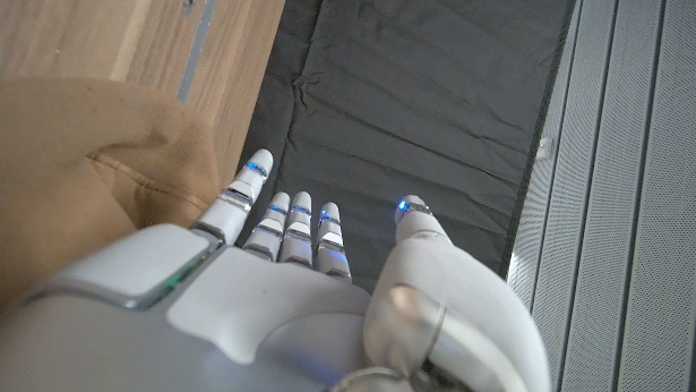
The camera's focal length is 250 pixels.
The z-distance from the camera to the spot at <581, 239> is one thousand two hundred eighty-four millimetres.
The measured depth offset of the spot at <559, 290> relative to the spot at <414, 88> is five hundred forty-nine millimetres.
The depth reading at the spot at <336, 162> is six hundred sixty-seven millimetres.
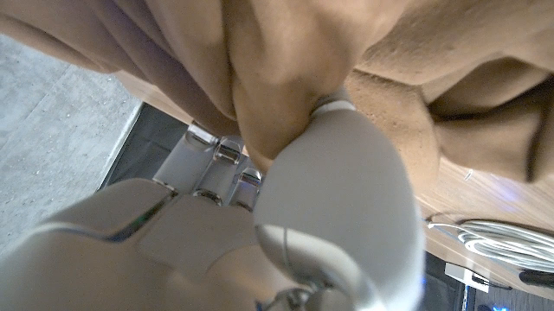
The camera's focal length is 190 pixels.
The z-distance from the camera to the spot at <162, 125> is six hundred twenty-nine millimetres.
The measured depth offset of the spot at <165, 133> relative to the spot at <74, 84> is two hundred sixty-three millimetres.
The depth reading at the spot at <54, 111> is three hundred sixty-three millimetres.
